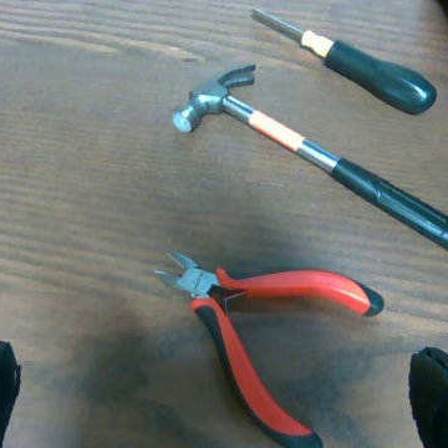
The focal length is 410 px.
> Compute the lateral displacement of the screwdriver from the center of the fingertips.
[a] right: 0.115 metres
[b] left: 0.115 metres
[a] right: 0.115 metres
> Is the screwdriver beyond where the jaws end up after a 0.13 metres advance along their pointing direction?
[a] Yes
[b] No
[a] Yes
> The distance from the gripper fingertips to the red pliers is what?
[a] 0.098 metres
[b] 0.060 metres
[a] 0.098 metres
